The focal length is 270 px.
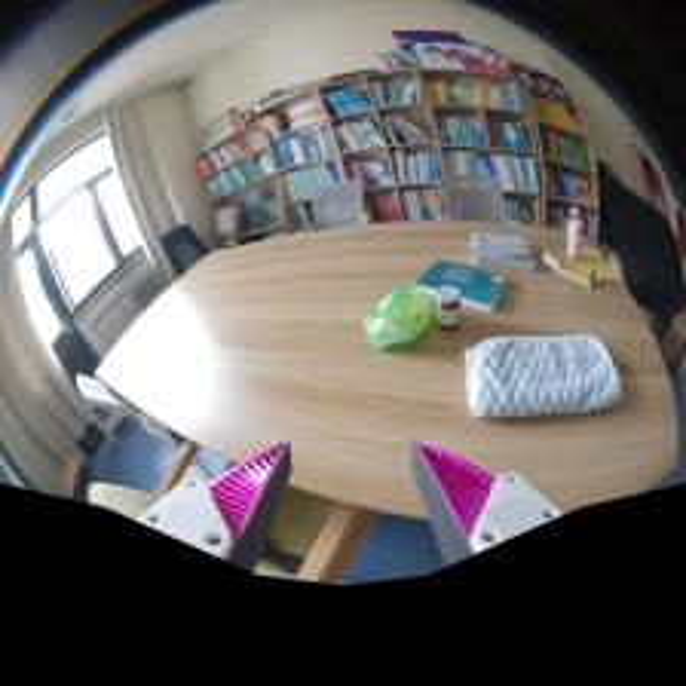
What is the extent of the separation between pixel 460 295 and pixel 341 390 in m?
0.405

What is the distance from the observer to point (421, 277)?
0.770 m

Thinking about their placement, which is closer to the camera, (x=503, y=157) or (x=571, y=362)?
(x=571, y=362)

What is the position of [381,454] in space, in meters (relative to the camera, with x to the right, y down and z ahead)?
(0.065, 0.193, 0.430)

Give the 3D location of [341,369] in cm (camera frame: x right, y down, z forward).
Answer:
(-0.4, 6.0, 60.6)

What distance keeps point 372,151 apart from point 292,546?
248.4 cm

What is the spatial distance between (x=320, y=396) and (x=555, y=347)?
52.7 cm

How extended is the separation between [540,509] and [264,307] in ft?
3.097

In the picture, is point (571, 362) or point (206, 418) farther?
point (206, 418)

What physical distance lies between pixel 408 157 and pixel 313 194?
87.5cm

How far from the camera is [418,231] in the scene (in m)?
1.110

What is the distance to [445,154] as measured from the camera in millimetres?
1563

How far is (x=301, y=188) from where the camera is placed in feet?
6.999

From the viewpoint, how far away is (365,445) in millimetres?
450

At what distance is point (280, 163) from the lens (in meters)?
2.012

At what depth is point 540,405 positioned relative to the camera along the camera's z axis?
0.368 metres

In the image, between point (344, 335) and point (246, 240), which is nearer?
point (344, 335)

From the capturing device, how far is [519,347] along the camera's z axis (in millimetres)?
463

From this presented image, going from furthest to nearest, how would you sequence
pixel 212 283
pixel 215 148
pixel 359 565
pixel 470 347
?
1. pixel 215 148
2. pixel 212 283
3. pixel 359 565
4. pixel 470 347

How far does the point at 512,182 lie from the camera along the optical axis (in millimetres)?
1452

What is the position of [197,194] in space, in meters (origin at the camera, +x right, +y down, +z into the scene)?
(-1.589, -1.611, 2.262)

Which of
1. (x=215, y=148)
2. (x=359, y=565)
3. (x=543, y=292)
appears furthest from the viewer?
(x=215, y=148)

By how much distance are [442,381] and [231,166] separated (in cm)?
286.3
